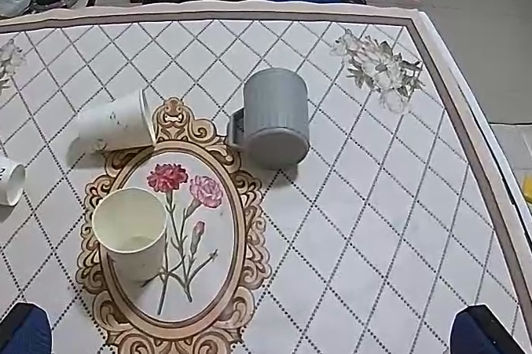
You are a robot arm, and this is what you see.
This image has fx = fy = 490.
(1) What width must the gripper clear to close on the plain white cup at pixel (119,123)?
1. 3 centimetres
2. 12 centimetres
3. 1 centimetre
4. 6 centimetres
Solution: 4
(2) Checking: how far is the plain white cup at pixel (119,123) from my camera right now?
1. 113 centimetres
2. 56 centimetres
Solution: 2
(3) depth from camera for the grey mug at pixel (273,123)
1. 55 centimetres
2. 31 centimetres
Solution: 1
